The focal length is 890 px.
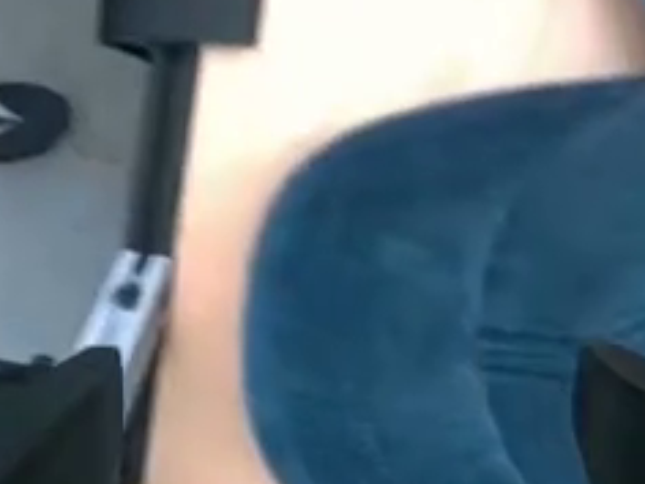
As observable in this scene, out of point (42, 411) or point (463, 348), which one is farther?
point (463, 348)

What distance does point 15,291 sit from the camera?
127.1cm

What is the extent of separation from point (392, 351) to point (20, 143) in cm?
103.8

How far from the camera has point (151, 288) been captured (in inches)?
12.84

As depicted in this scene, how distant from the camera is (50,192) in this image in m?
1.254

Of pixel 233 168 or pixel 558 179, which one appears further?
pixel 233 168

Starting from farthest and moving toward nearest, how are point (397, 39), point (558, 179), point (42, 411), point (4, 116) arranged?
point (4, 116), point (397, 39), point (558, 179), point (42, 411)

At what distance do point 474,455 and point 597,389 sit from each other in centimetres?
17.7

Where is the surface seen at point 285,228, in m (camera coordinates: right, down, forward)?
(-0.013, -0.005, 0.290)

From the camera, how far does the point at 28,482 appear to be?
0.073 meters

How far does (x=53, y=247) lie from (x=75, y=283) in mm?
61

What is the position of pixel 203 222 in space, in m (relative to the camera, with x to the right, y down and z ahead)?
(-0.045, -0.007, 0.328)

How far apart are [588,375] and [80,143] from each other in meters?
1.209

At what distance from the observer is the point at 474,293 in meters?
0.265

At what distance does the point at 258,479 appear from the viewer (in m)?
0.328

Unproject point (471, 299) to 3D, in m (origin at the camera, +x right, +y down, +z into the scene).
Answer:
(0.043, 0.017, 0.265)

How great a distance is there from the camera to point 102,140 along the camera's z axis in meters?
1.237

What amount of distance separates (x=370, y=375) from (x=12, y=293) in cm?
110.4

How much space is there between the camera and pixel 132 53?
33.1cm

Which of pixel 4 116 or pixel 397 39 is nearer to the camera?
pixel 397 39

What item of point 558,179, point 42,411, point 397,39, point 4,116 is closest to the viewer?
point 42,411

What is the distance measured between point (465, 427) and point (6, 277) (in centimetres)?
112.7

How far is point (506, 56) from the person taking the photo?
0.307 metres
